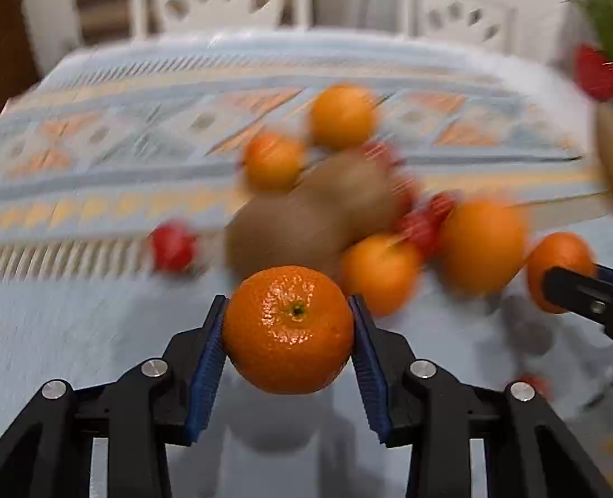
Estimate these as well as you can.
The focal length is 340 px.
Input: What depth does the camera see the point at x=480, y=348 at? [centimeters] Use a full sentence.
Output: In this image, the depth of the point at x=480, y=348 is roughly 17.6 cm.
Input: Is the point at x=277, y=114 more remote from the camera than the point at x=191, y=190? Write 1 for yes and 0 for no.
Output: 1
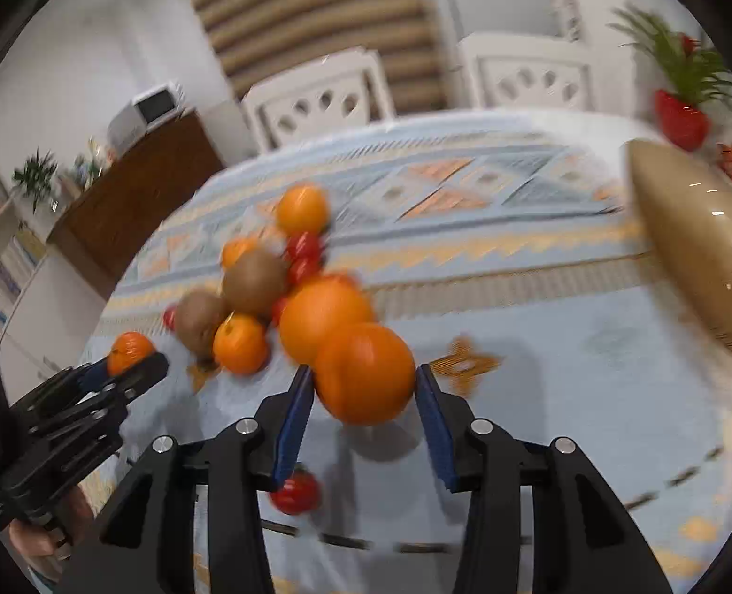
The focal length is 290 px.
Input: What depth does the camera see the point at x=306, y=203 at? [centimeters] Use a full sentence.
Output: In this image, the depth of the point at x=306, y=203 is roughly 25.4 cm.
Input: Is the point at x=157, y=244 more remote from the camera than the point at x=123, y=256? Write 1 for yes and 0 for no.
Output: 0
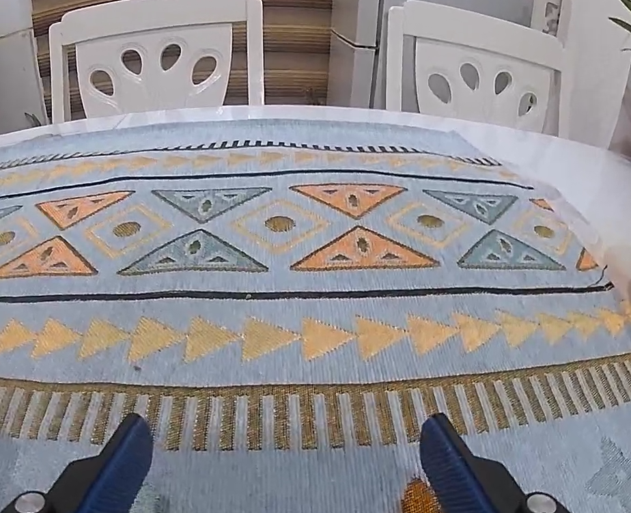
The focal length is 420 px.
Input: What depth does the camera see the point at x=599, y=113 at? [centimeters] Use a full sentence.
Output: In this image, the depth of the point at x=599, y=113 is roughly 64.0 cm.
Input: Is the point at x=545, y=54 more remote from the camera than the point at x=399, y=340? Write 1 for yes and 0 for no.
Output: 1
